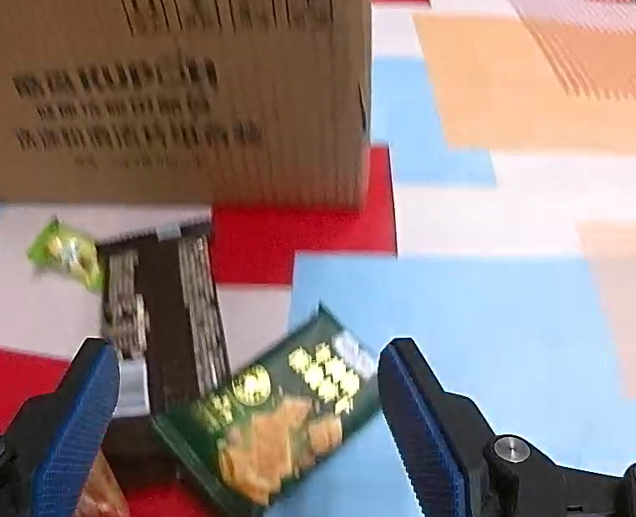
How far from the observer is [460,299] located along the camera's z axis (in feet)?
0.76

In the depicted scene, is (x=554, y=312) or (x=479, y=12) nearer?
(x=554, y=312)

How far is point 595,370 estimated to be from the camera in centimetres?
20.4

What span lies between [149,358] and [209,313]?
32 millimetres

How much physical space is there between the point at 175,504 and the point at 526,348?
159 millimetres

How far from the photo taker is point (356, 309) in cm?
23.1

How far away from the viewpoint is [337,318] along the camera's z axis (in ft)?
0.75

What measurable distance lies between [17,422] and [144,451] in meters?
0.10

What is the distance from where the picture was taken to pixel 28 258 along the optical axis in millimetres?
234

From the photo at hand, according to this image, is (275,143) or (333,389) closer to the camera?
(333,389)

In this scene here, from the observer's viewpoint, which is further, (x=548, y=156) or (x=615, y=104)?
(x=615, y=104)

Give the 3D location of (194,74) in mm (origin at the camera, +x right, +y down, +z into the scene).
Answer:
(-50, -76, 199)

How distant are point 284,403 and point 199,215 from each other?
125mm

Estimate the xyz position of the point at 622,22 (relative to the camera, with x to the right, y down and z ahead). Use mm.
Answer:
(315, -222, 410)

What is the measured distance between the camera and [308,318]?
8.33 inches

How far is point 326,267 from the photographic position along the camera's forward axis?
9.67 inches

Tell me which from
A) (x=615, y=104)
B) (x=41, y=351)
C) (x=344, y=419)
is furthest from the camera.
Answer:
(x=615, y=104)

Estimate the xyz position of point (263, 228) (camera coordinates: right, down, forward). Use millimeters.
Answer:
(-28, -16, 263)

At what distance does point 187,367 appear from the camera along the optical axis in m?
0.20

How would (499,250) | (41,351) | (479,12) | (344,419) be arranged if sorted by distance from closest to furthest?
1. (344,419)
2. (41,351)
3. (499,250)
4. (479,12)

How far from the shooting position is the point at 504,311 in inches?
8.91

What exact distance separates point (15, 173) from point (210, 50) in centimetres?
15.0

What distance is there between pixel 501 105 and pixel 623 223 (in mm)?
119
